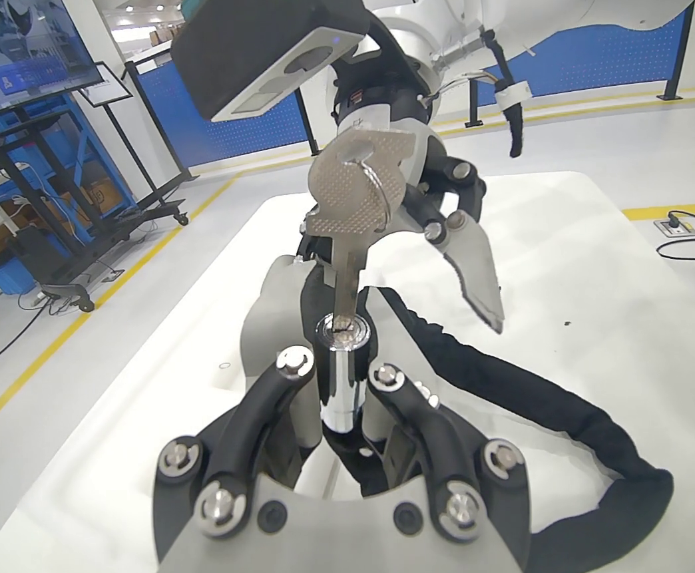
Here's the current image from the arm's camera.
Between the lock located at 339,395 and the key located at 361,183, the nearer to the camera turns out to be the key.
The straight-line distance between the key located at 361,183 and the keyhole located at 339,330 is 4.7 cm.
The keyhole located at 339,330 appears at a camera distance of 10.6 cm.
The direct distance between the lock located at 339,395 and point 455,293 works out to 28.6 cm.
